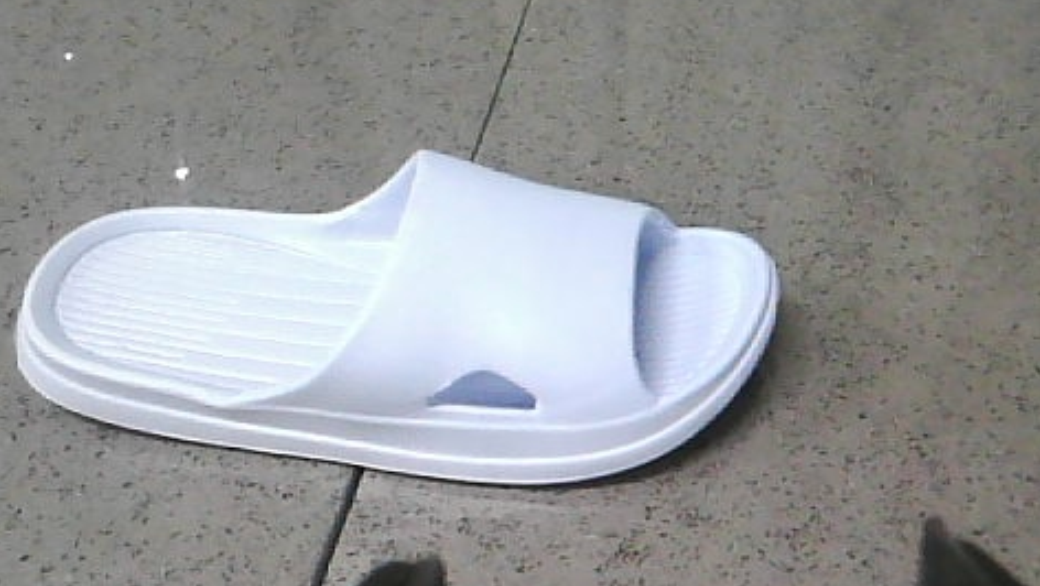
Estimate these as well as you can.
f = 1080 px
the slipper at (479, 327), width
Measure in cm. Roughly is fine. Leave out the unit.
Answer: 10
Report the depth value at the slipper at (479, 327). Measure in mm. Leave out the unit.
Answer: 315
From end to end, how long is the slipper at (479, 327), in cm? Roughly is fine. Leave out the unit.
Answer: 23
